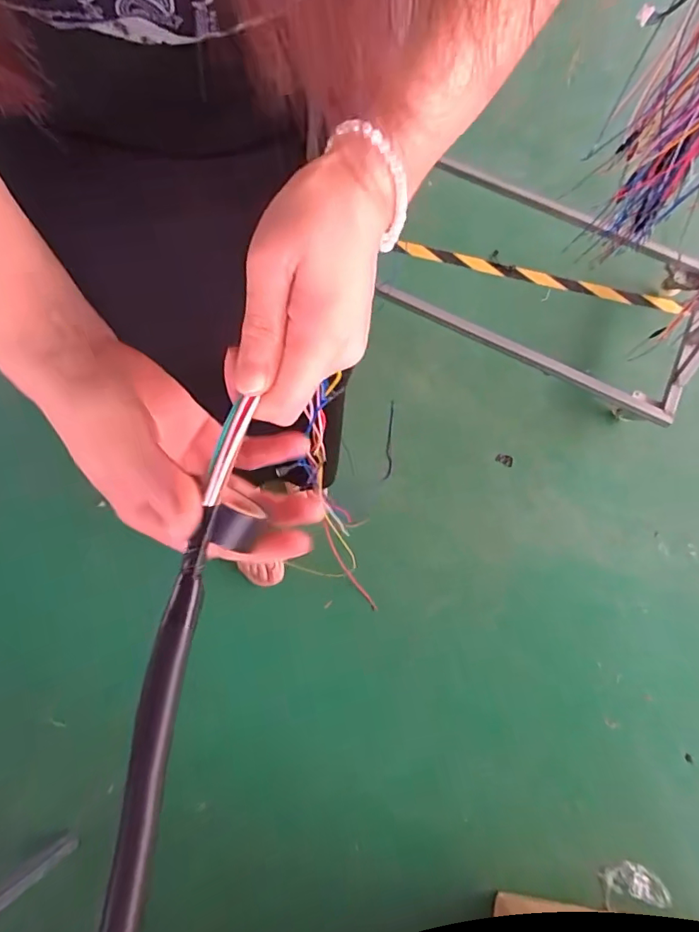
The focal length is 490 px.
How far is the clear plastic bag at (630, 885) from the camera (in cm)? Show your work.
Opposite edges: (601, 887), (668, 889)
True size ≈ 12.1 cm
Apparent size = √((668 − 601)² + (889 − 887)²) = 67 px
Depth = focal length × true size / apparent size = 490 × 12.1 / 67 = 88.5 cm
